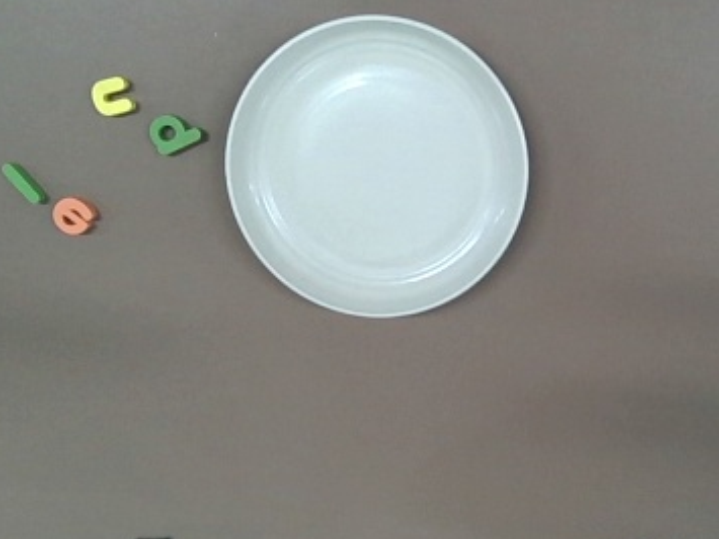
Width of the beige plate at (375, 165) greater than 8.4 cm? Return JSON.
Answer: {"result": true}
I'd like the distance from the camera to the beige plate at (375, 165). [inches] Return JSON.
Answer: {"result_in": 21.0}
